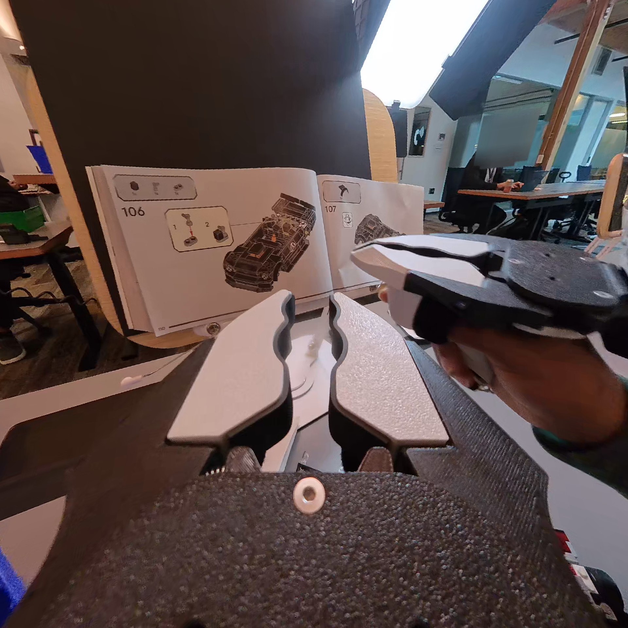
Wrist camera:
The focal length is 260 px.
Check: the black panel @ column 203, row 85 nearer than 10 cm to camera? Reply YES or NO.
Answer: NO
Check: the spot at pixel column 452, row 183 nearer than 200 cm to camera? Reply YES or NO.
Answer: NO
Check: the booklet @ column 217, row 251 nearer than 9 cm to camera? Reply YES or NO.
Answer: NO
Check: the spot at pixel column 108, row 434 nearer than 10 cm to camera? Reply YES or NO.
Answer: NO
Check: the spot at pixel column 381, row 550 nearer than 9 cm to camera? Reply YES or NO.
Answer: YES
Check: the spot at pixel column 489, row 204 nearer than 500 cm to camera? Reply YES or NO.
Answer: YES
